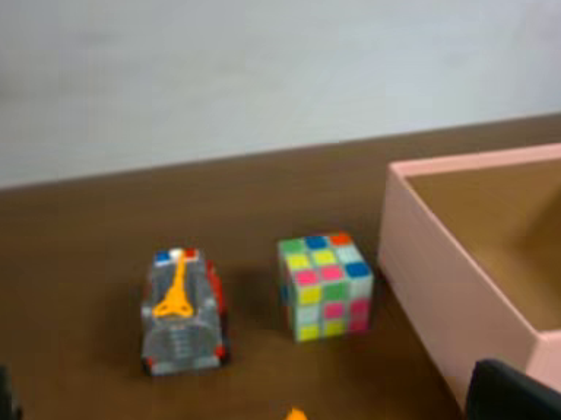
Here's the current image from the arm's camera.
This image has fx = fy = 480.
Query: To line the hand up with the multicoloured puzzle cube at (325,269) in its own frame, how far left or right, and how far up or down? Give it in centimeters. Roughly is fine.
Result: To center the multicoloured puzzle cube at (325,269) on the tool axis, the gripper moves 6 cm to the right and 11 cm down.
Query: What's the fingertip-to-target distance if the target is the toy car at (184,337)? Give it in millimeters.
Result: The separation between the fingertips and the toy car at (184,337) measures 218 mm.
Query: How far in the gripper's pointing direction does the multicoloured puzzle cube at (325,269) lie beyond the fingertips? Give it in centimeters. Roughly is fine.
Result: The remaining forward travel before the fingers are even with the multicoloured puzzle cube at (325,269) is 22 cm.
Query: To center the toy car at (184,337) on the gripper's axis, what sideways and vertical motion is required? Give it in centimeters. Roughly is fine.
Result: To line the gripper up with the toy car at (184,337) in its own frame, it should move 4 cm to the left and 13 cm down.
